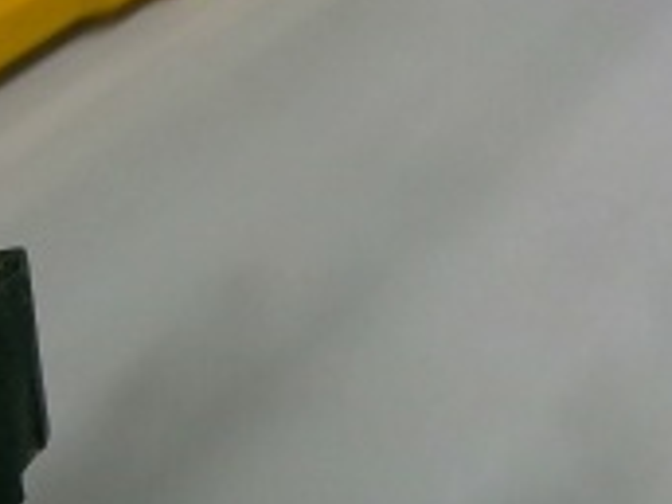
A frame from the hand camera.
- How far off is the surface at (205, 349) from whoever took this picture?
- 7.7in or so.
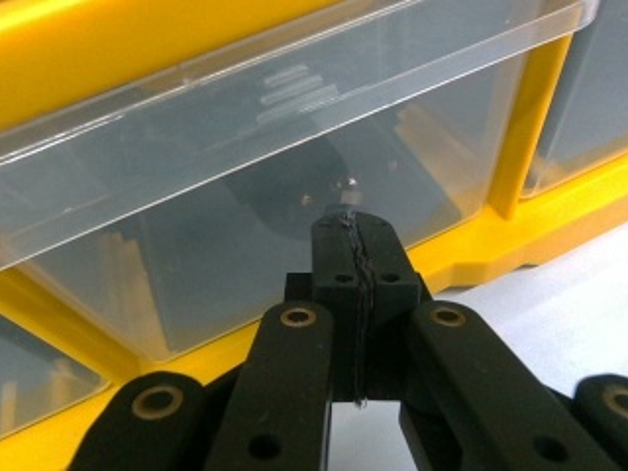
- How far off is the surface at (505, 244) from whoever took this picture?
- 5.0in or so.
